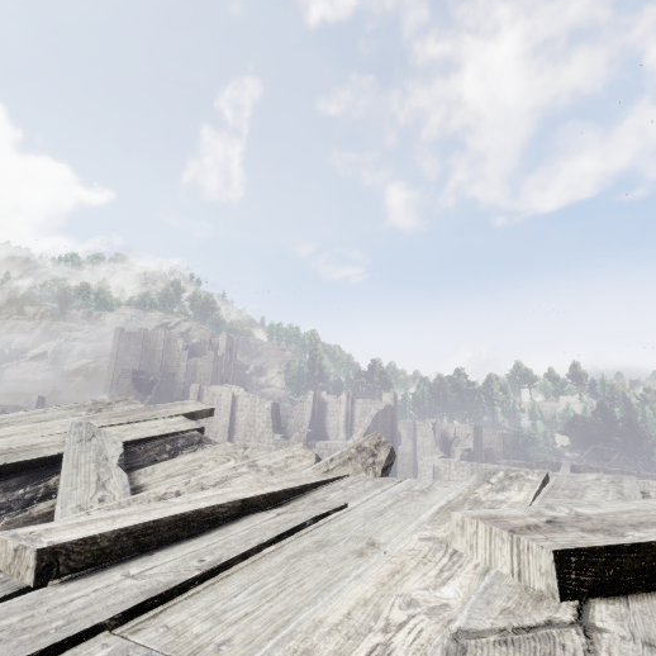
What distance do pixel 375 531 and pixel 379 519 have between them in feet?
0.77

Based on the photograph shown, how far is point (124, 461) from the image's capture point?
4424mm

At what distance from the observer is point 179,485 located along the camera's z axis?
3894 mm

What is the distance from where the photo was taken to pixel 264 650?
1.36m

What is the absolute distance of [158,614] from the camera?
1664 millimetres

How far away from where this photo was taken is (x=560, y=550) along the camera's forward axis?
1341 mm

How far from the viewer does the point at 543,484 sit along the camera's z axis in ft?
11.4

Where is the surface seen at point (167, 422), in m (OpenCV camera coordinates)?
(-2.28, 1.35, 5.65)

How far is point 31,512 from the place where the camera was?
3.36m

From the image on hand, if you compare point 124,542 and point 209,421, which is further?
point 209,421

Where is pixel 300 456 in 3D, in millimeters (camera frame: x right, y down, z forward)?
(-372, 1637, 5231)

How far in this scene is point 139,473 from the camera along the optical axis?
420cm

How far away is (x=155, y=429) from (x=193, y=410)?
3.33 feet

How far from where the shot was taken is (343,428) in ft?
150

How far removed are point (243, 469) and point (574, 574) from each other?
12.2 feet

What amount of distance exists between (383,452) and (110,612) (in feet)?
11.2

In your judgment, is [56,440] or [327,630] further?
[56,440]

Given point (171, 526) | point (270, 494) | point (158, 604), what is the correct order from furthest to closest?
point (270, 494) > point (171, 526) > point (158, 604)

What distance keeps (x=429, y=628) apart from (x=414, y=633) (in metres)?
0.06

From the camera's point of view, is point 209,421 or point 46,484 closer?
point 46,484

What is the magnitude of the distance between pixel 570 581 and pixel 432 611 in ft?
1.58

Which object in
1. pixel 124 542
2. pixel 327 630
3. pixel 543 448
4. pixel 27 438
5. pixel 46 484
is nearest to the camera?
pixel 327 630

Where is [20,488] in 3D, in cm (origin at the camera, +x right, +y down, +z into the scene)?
(-285, 149, 365)
